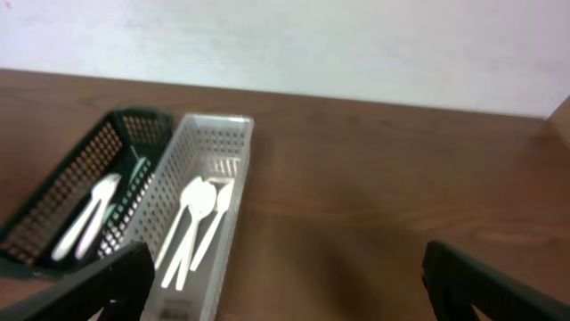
the spoon at 212,228 sideways distance from gripper: 11 cm left
the spoon at 212,228 depth along approach from the fingertips: 29 cm
